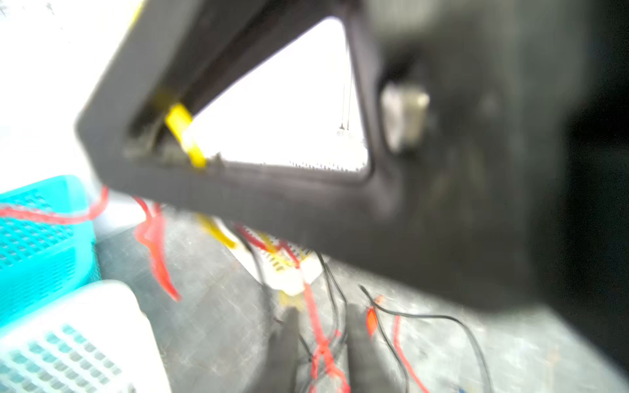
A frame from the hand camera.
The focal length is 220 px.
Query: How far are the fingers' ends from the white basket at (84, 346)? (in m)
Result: 0.261
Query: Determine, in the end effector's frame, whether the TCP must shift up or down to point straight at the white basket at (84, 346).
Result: down
